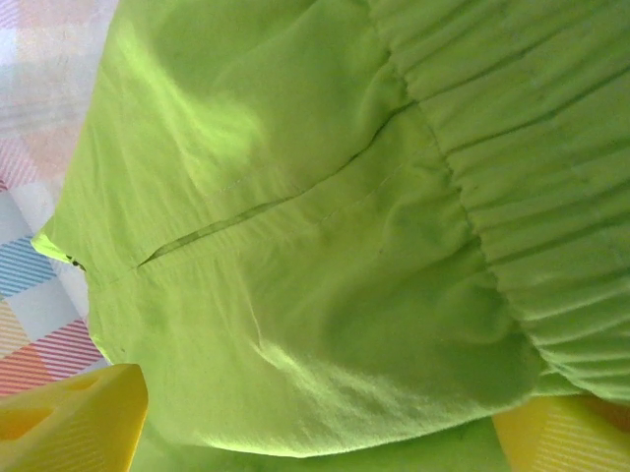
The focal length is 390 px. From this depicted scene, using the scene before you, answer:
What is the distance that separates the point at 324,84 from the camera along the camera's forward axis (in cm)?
8.3

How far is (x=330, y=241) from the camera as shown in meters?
0.09

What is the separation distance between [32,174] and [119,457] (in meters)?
0.42

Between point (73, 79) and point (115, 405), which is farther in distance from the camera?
point (73, 79)

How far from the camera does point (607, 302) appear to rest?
6.2cm

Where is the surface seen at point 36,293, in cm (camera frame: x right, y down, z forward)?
(-48.9, 10.0, 68.5)

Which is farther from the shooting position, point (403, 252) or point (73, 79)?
point (73, 79)

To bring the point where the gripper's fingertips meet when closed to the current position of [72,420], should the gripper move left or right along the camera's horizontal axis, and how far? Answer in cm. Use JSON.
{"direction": "left", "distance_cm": 4.3}

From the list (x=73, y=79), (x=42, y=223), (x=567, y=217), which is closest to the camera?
(x=567, y=217)

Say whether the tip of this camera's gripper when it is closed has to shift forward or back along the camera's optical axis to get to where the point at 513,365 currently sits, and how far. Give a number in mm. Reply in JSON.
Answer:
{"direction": "back", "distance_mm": 19}

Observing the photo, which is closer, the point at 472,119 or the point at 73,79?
the point at 472,119

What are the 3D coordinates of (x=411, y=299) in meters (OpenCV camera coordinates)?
(0.021, 0.013, 0.080)

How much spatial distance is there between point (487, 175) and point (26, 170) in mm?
498

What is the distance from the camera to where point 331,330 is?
0.09m

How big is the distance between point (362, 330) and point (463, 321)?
0.069 ft

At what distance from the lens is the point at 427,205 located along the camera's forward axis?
0.07 m

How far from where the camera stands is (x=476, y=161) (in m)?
0.07

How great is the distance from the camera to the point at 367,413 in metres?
0.09

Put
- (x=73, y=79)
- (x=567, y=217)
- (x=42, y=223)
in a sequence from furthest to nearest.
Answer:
1. (x=42, y=223)
2. (x=73, y=79)
3. (x=567, y=217)

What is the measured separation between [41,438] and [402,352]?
0.07m

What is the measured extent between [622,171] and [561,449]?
0.05 m

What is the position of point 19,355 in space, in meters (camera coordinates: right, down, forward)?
(-0.497, 0.202, 0.654)

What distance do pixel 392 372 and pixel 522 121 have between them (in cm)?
5.3

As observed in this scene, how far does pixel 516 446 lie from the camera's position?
0.270ft

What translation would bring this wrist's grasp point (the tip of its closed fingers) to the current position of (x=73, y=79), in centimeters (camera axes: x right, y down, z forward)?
(-13.8, -12.6, 12.7)

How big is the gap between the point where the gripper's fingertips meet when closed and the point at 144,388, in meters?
0.04

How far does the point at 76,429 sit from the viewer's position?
68mm
